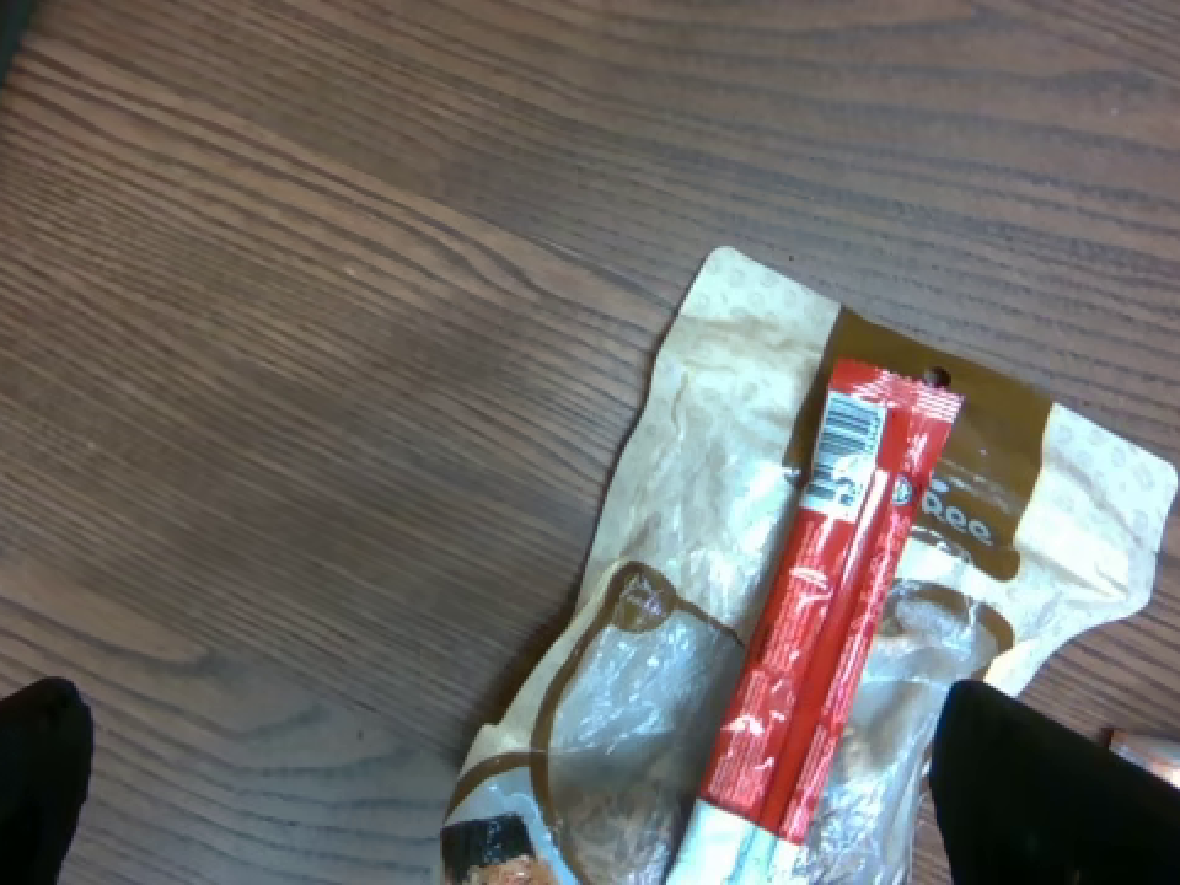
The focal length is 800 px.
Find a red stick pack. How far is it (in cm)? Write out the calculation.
Position in the image: (888, 416)
Edge pixels: (753, 819), (900, 376)
Apparent span = √((900 − 753)² + (819 − 376)²) = 467 px
True span ≈ 12.3 cm
Distance from the camera = focal length × true span ÷ apparent span = 800 × 12.3 ÷ 467 = 21.1 cm
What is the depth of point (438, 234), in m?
0.26
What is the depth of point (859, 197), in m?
0.25
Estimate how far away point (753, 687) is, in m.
0.21
